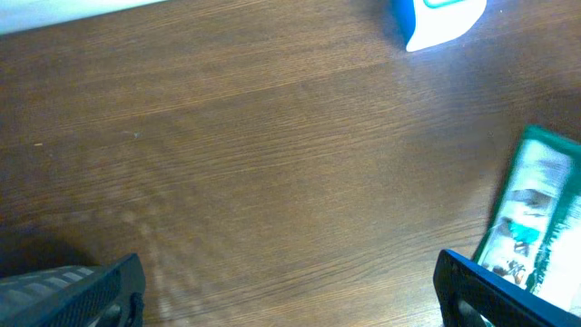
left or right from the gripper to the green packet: Right.
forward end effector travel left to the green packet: 227 millimeters.
